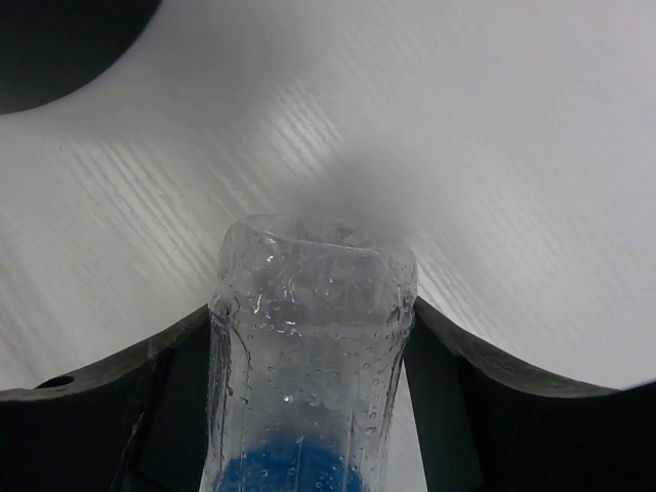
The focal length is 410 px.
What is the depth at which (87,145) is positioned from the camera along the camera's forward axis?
0.162 metres

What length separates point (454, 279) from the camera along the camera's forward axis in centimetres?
16.9

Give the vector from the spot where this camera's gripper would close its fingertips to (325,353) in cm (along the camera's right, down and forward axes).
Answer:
(0.3, 2.5, 2.4)

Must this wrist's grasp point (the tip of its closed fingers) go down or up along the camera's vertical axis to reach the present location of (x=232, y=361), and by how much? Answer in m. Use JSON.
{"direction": "down", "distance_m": 0.027}

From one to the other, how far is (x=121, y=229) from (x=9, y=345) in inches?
2.95

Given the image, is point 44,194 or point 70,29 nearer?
point 70,29

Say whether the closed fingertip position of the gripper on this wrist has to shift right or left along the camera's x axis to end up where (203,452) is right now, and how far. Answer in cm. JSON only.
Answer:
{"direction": "left", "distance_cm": 3.1}

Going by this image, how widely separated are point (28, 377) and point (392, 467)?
0.168 metres

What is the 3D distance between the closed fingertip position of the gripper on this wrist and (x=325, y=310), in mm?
24

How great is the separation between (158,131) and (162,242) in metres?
0.045

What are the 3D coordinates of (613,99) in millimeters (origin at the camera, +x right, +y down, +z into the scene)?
(111, -58, 157)

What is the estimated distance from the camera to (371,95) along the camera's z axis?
0.517ft

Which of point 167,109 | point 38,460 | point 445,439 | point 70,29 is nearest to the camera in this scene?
point 38,460

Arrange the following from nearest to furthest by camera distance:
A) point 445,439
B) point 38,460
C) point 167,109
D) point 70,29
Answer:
point 38,460
point 445,439
point 70,29
point 167,109

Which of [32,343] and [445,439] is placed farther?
[32,343]

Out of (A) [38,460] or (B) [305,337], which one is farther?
(B) [305,337]

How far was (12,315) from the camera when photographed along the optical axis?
17.4 centimetres

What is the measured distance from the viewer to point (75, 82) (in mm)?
152

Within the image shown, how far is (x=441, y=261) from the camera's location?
16.8 centimetres

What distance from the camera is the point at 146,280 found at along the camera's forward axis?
0.171 metres

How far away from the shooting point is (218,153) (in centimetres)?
16.2

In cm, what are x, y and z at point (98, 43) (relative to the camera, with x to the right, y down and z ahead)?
(-8.3, -7.4, 14.4)

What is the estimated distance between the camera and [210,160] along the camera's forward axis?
6.39 inches

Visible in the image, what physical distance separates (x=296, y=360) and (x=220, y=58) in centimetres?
12.5

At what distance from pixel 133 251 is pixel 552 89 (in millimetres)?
181

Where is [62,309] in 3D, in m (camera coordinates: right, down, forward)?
(-0.116, 0.026, 0.173)

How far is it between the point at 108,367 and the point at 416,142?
0.426 feet
